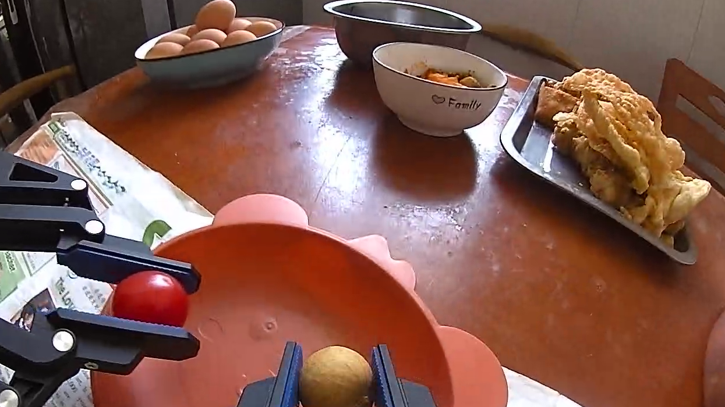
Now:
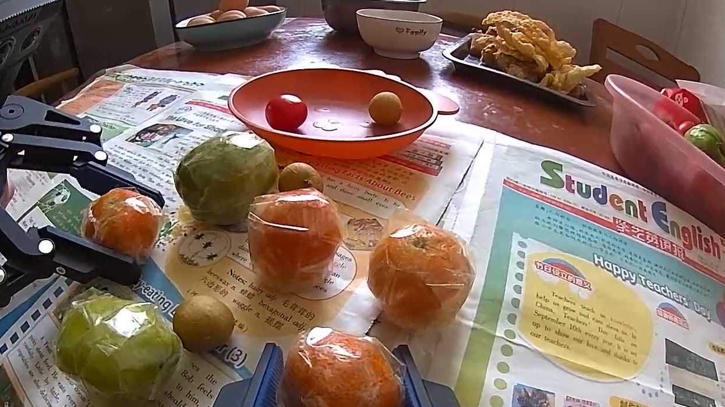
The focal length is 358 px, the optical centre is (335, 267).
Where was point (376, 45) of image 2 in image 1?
[400, 112]
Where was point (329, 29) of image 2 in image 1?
[343, 57]
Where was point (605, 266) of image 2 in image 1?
out of view
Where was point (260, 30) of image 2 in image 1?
[243, 61]
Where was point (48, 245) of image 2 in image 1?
moved
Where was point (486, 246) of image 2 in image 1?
out of view
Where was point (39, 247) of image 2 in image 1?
moved
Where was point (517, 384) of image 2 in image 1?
out of view
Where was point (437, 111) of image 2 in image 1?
out of view
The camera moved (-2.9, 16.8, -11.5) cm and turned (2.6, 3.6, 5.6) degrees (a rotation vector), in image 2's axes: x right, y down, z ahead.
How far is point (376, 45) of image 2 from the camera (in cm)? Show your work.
In image 1: (400, 112)
Lens distortion: too large to triangulate
Depth ~ 39.1 cm
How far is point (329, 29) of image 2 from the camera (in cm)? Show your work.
In image 1: (343, 57)
Lens distortion: too large to triangulate
Depth ~ 54.4 cm
